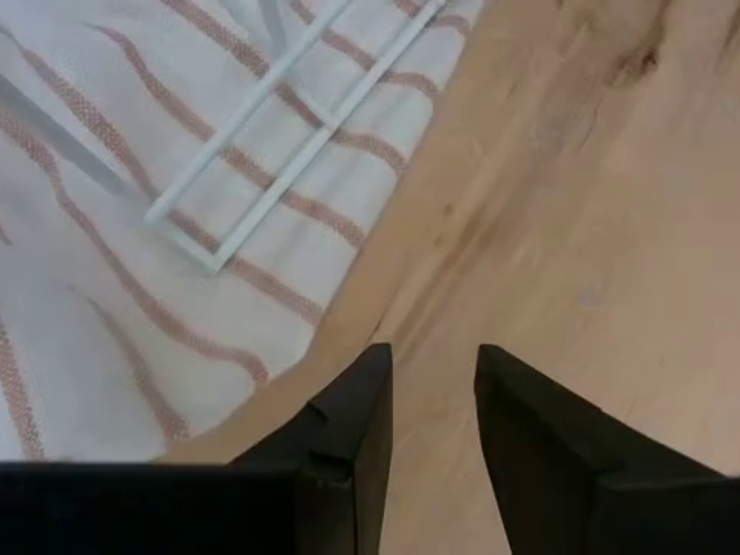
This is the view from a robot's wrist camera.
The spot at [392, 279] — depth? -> 19.8 centimetres
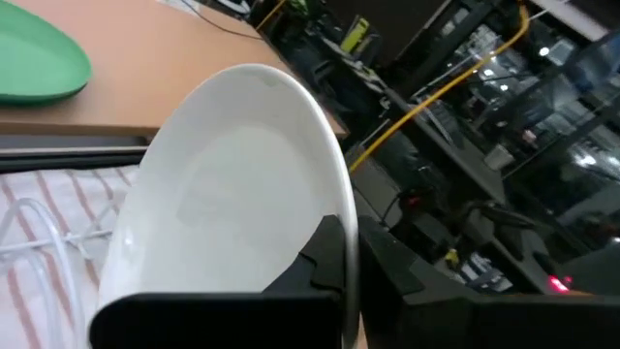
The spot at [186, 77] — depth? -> 80.3 centimetres
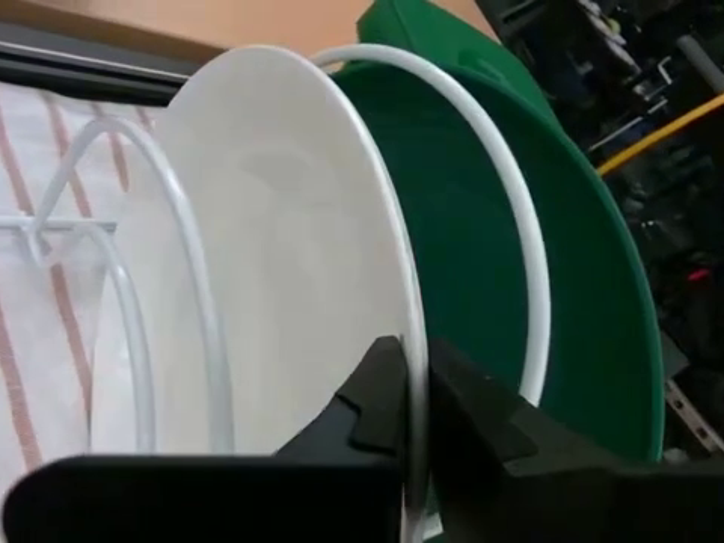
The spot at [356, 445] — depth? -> 6.0 centimetres
